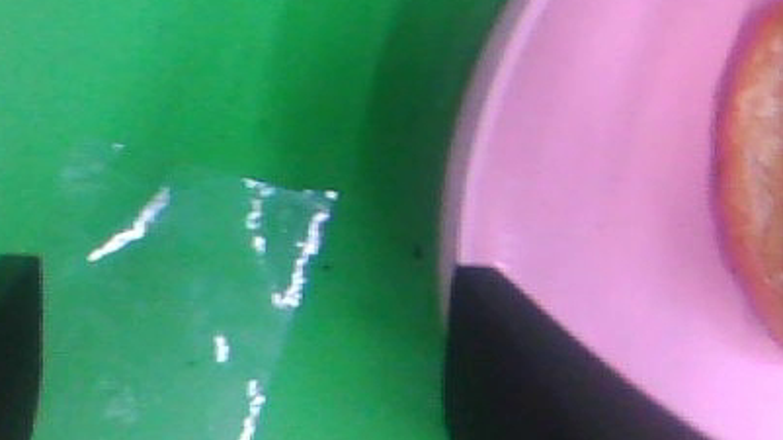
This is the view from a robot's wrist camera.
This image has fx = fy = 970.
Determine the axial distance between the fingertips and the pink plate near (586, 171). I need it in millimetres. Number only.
89
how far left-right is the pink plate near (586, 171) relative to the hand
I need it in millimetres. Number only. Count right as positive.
+74
